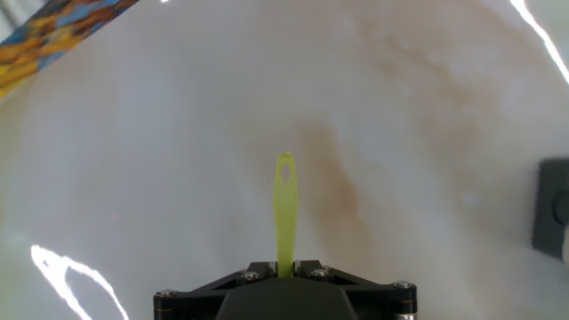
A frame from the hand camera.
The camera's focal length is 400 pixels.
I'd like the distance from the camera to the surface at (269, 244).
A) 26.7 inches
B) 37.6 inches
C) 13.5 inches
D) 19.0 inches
C) 13.5 inches
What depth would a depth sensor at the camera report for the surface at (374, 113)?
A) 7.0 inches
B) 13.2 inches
B) 13.2 inches
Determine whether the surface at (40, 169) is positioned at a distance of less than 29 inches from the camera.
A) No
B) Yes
B) Yes
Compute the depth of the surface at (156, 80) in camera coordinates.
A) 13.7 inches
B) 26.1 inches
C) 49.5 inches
A) 13.7 inches
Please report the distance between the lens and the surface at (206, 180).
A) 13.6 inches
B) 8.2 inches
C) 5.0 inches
A) 13.6 inches
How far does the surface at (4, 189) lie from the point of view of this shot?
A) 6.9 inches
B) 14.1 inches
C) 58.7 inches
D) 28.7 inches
B) 14.1 inches
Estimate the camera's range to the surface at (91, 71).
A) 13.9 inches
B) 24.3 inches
A) 13.9 inches
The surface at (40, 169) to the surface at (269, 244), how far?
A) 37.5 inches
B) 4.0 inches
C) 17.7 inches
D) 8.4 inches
D) 8.4 inches
